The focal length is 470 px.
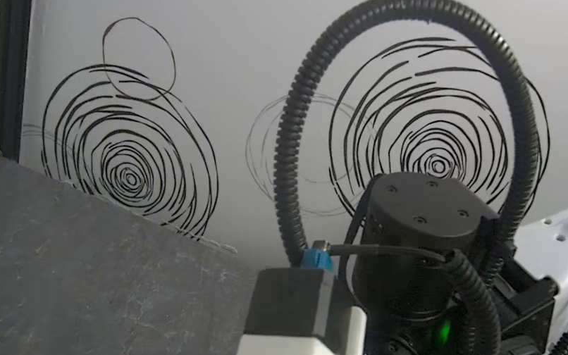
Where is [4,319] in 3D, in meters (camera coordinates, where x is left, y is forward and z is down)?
(0.302, 0.537, 0.146)

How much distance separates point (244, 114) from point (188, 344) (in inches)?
12.61

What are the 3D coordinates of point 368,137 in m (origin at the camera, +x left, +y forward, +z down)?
(-0.127, 0.694, -0.054)

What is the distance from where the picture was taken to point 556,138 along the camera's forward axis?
0.636 m

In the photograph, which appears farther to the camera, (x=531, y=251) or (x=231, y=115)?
(x=231, y=115)

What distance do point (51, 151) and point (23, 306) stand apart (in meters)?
0.341

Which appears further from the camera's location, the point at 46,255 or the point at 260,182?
the point at 260,182

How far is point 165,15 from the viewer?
0.705m

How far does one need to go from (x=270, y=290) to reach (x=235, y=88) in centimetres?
57.4

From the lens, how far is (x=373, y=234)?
23.8 centimetres

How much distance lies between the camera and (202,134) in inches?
29.78

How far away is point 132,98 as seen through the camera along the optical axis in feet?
2.502

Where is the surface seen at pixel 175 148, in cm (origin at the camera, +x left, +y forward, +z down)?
(17.1, 77.7, -4.2)

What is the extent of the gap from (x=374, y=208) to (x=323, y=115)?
0.473 metres

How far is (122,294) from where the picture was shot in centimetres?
61.9

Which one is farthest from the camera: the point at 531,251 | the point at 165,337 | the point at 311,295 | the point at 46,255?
the point at 46,255

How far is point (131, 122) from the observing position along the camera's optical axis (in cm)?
77.8

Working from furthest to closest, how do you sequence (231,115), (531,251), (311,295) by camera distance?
(231,115), (531,251), (311,295)

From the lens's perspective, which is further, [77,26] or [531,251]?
[77,26]

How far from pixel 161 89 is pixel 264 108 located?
6.48 inches

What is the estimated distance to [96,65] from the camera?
75.8cm

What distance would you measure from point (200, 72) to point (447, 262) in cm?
59.7

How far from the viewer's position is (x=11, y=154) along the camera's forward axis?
0.827m
